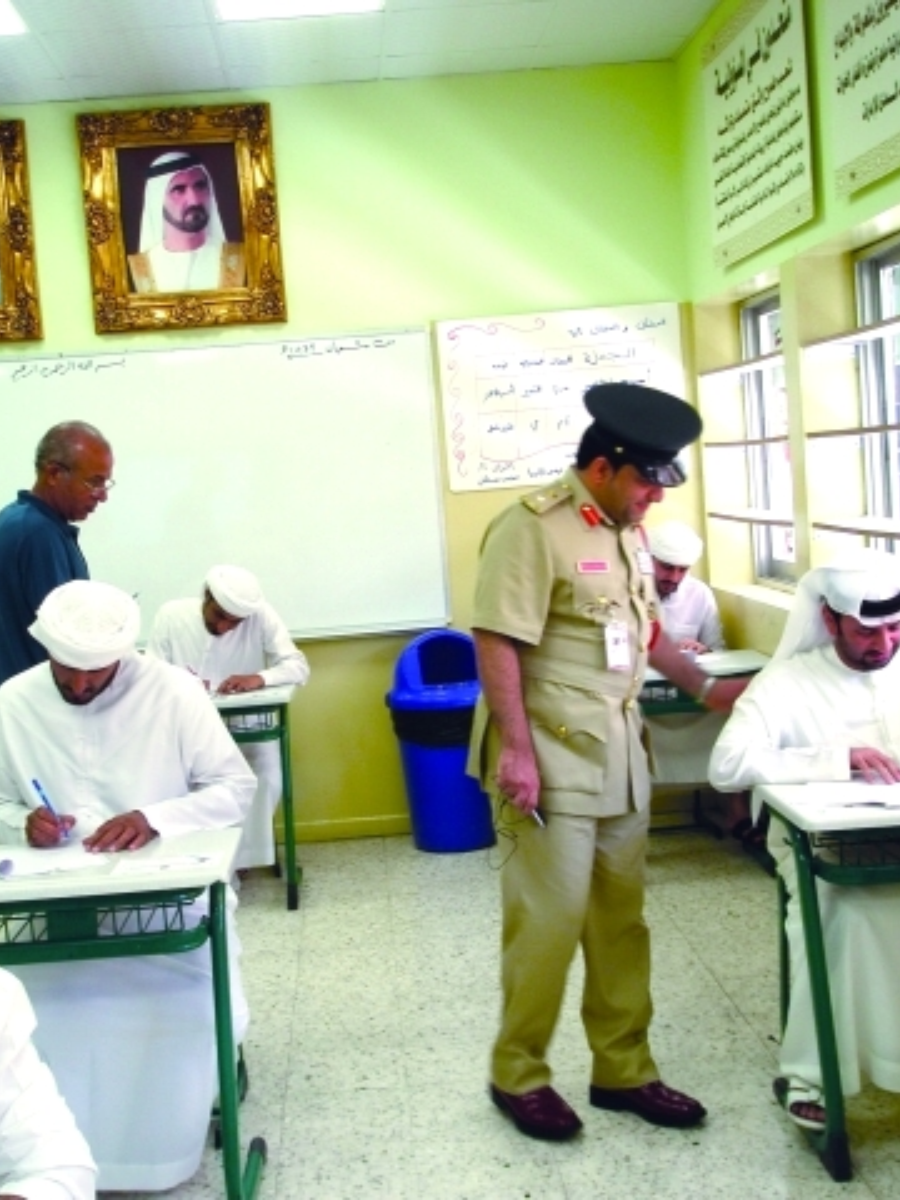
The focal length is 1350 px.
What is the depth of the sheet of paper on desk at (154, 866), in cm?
263.1
